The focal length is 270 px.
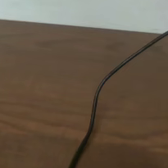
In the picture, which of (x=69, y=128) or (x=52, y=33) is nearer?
(x=69, y=128)

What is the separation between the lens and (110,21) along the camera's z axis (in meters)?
0.60

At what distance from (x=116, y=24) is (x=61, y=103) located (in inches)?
11.72

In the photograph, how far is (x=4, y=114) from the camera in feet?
1.17

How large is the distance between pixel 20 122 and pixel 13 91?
0.07 meters

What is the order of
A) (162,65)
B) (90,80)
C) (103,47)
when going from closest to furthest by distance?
1. (90,80)
2. (162,65)
3. (103,47)

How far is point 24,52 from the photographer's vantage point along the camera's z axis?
1.634 ft

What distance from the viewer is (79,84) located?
1.384 feet

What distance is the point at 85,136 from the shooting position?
1.087 feet

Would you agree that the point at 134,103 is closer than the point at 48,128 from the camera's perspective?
No

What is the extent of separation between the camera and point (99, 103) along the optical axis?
15.24 inches

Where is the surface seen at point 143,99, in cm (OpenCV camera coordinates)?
(8.8, 2.2, 39.9)

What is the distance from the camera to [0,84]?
41.1 centimetres

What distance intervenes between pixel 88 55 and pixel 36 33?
141mm

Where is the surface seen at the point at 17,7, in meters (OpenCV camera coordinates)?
(-0.154, -0.179, 0.599)

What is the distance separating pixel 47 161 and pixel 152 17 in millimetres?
421

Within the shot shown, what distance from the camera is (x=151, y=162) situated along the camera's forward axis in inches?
12.06
